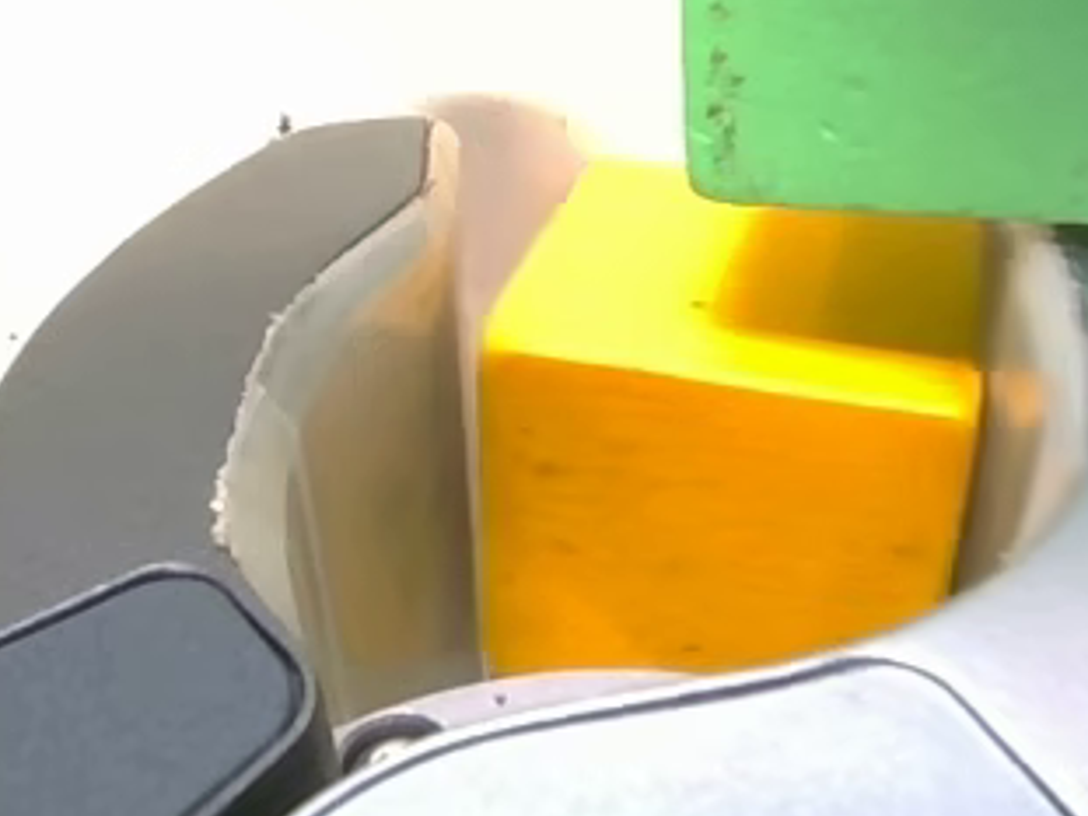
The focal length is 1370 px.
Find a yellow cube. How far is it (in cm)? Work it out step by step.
Pixel: (729, 397)
Edge pixels: (481, 418), (977, 418)
Size in pixels = 977 - 481 = 496 px
Actual size ≈ 3.8 cm
Depth = focal length × actual size / size in pixels = 1370 × 3.8 / 496 = 10.5 cm
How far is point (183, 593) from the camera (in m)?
0.072
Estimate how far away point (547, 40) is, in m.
0.144
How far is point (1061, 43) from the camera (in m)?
0.086
